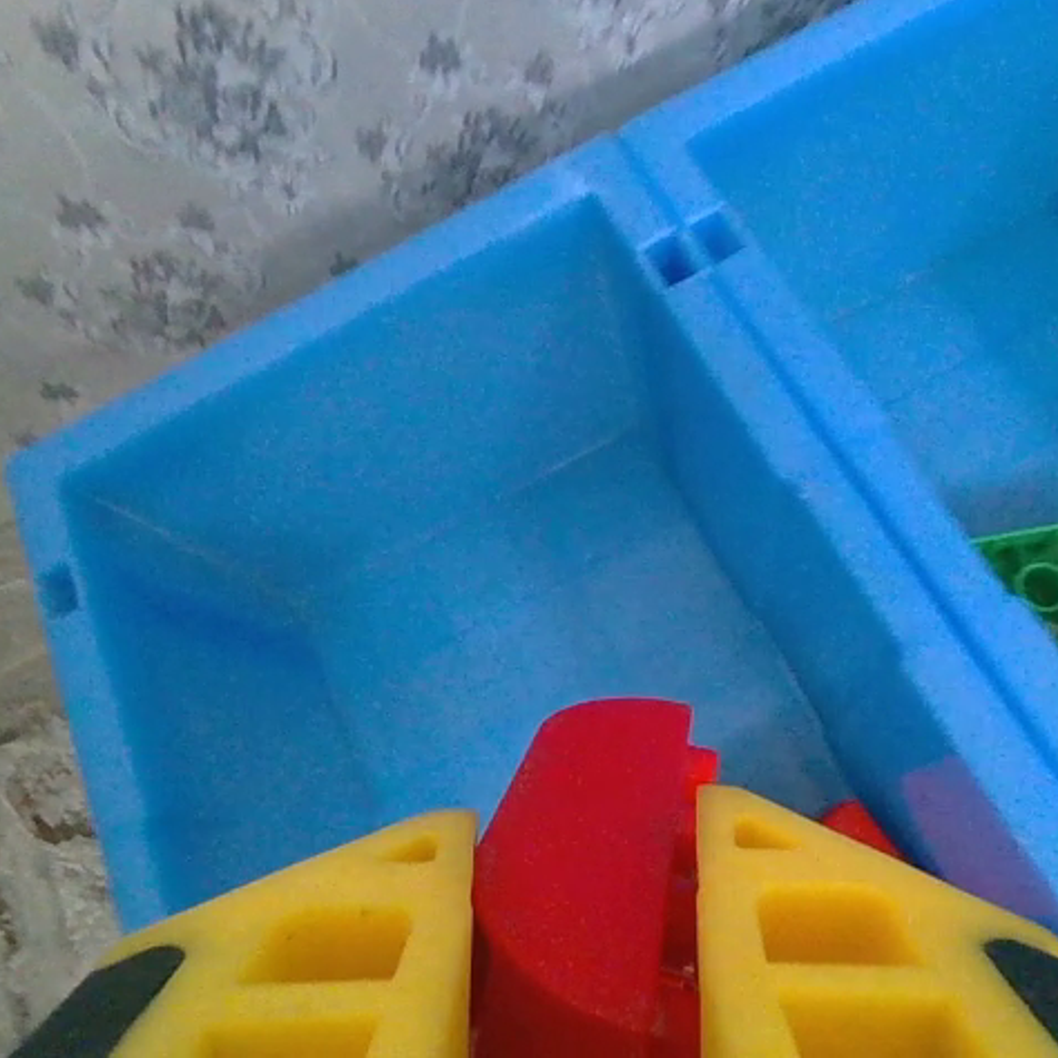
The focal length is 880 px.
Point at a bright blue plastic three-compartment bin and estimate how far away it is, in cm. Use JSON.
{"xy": [905, 197], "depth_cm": 23.5}
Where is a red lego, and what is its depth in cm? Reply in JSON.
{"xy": [583, 880], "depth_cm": 7.6}
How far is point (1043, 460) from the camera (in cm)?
25.7
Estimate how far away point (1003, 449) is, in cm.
26.0
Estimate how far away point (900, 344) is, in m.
0.273
